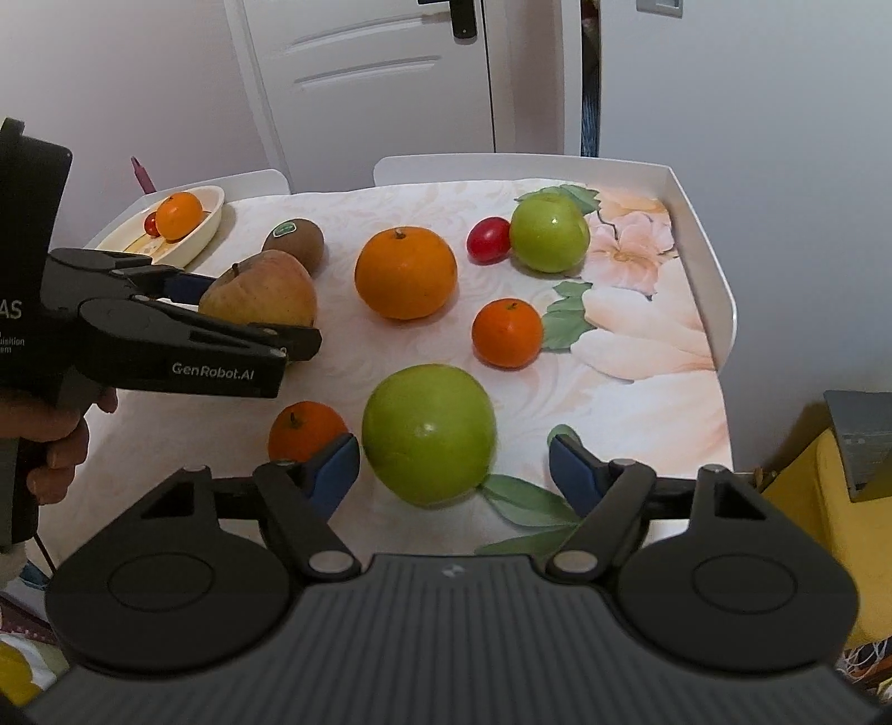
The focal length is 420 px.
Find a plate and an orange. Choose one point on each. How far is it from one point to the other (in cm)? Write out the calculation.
Plate: at (128, 237), depth ≈ 39.4 cm
Orange: at (407, 270), depth ≈ 22.4 cm
Offset across the image ≈ 39.2 cm
Depth offset = 39.4 - 22.4 = 17.0 cm
Distance = √(offset across the image² + depth offset²) = √(39.2² + 17.0²) = 42.7 cm
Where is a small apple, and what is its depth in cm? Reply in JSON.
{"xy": [549, 230], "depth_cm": 24.3}
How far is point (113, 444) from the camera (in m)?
0.202
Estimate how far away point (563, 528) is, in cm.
15.5
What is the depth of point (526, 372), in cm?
21.3
